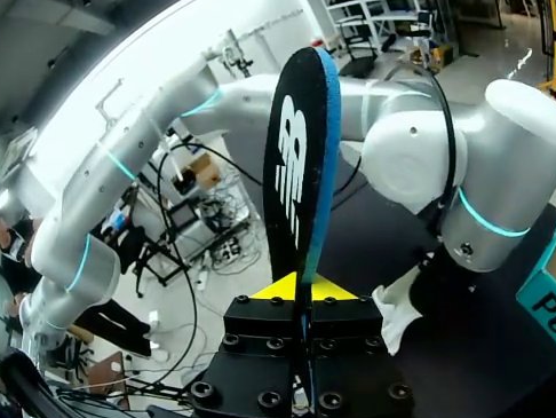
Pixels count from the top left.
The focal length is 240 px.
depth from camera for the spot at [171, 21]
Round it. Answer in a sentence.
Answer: It's 3.1 meters away.
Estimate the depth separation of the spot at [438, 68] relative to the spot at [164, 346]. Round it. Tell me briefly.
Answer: Roughly 0.6 meters farther from the camera.
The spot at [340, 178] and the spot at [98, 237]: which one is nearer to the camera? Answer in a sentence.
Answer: The spot at [340, 178] is nearer.
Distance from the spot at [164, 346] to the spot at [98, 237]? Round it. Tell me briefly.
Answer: Approximately 1.1 meters.
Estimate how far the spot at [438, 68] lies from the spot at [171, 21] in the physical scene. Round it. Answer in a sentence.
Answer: I get 4.5 meters.
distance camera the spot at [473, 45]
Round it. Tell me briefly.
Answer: 2.3 meters, roughly.
